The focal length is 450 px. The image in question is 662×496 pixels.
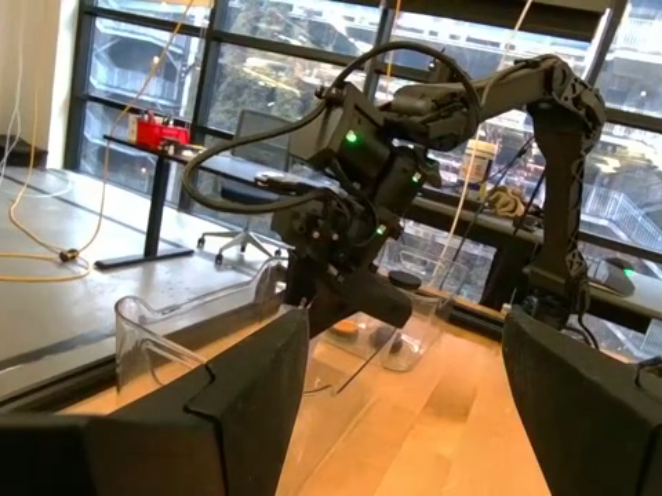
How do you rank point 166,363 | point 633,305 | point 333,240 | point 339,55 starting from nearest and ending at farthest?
point 166,363
point 333,240
point 633,305
point 339,55

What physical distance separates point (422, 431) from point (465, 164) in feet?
4.08

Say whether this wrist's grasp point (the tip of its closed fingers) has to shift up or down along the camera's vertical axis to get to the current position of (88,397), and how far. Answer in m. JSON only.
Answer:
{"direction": "down", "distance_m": 0.104}

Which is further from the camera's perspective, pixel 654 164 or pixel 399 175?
pixel 654 164

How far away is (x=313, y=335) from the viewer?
0.44 metres

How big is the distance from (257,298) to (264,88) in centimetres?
357.3

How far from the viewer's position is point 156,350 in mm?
305

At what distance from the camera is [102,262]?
115.03 inches

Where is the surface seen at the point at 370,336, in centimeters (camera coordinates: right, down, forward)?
(5.5, 12.3, 61.6)

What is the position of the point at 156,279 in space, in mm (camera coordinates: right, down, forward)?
(-1108, 199, 2927)

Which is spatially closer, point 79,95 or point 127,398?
point 127,398

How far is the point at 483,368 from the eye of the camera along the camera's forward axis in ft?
2.03

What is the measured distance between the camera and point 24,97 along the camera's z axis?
4.63 m

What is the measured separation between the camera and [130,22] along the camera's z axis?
4.36 metres

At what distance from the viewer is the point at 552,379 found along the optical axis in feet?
0.26

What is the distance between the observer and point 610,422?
0.06 meters

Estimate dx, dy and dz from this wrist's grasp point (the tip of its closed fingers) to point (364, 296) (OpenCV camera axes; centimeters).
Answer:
(1.1, 2.1, 26.8)

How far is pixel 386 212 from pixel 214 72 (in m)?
4.08

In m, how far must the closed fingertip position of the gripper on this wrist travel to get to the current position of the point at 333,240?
0.29

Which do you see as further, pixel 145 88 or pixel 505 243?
pixel 145 88

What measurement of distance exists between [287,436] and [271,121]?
12.241 ft

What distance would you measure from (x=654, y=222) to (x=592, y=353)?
11.959 ft

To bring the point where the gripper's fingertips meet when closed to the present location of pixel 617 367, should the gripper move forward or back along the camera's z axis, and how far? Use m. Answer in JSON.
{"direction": "back", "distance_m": 0.037}

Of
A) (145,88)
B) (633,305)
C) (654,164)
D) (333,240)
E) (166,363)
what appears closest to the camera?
(166,363)

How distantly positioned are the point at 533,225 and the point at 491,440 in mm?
896

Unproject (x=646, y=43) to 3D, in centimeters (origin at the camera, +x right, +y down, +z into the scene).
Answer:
(212.5, -138.4, 284.8)

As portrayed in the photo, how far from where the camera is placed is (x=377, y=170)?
386mm
